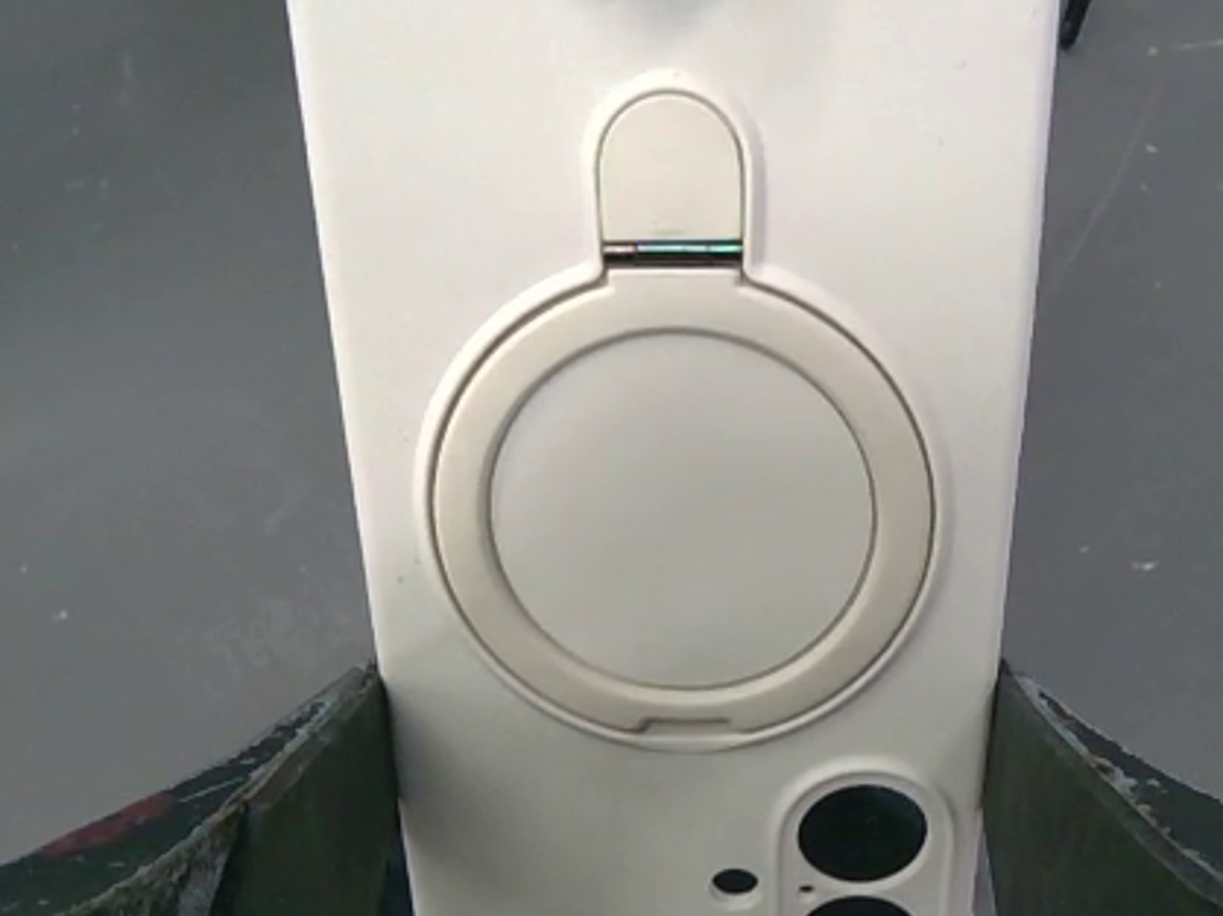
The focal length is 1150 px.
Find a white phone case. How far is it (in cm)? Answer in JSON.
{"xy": [680, 197], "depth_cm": 11.3}
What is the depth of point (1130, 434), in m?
0.38
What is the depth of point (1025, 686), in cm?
13.7
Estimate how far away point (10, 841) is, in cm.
31.2
